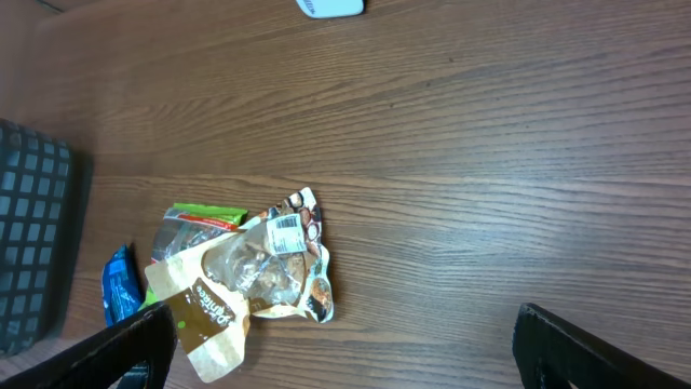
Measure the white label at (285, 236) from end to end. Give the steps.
True span: about 4.2 cm
Opposite edges: (283, 216), (288, 252)
Span in the image = sqrt((288 - 283)^2 + (252 - 216)^2) = 36 px
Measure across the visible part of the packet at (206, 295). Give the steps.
True span: about 14.9 cm
Opposite edges: (186, 250), (238, 364)
Span in the image = sqrt((238 - 186)^2 + (364 - 250)^2) = 125 px
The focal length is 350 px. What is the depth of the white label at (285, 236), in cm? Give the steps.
Distance from the camera = focal length * true span / span in the image = 350 * 4.2 / 36 = 40.8 cm
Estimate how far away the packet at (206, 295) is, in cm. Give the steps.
Distance from the camera = focal length * true span / span in the image = 350 * 14.9 / 125 = 41.7 cm
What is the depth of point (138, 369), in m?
0.08
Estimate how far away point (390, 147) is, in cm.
39.6
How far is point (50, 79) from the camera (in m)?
0.76
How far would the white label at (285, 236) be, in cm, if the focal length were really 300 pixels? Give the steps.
Distance from the camera = focal length * true span / span in the image = 300 * 4.2 / 36 = 35.0 cm
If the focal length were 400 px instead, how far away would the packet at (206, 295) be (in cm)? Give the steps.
Distance from the camera = focal length * true span / span in the image = 400 * 14.9 / 125 = 47.7 cm
